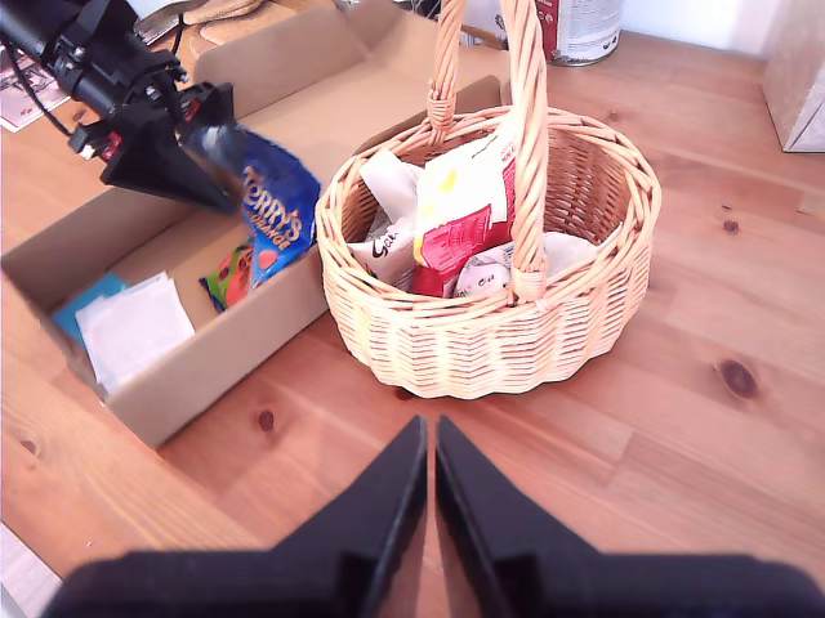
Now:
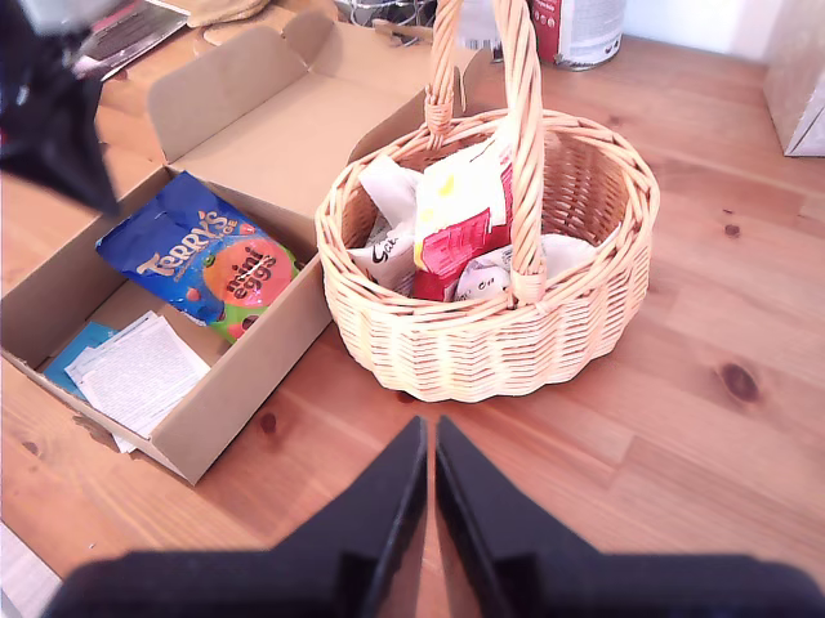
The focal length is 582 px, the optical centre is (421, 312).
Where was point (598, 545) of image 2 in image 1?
[599, 544]
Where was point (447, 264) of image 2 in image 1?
[447, 260]
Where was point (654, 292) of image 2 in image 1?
[653, 289]
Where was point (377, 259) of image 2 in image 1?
[376, 253]
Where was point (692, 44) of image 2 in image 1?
[691, 40]
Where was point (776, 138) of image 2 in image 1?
[775, 134]
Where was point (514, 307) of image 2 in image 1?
[514, 304]
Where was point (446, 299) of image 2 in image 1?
[445, 295]
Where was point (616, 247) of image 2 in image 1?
[617, 247]
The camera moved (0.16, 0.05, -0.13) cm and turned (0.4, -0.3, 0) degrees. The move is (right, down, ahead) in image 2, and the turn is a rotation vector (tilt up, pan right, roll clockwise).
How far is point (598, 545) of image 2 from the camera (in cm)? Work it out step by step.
Same point in image 1: (599, 544)
Lens distortion: small
With the camera's turn undone = (599, 544) rotated by (-0.4, 0.3, 0) degrees = (603, 549)
Shift in x = 603 - 598 = 5 px, too small to triangulate
Estimated depth: about 34.8 cm
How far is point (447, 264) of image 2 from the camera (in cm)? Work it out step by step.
Same point in image 1: (447, 260)
Lens distortion: small
With the camera's turn undone = (447, 260) rotated by (-0.4, 0.3, 0) degrees = (450, 264)
Shift in x = 450 - 447 = 3 px, too small to triangulate
Estimated depth: about 35.8 cm
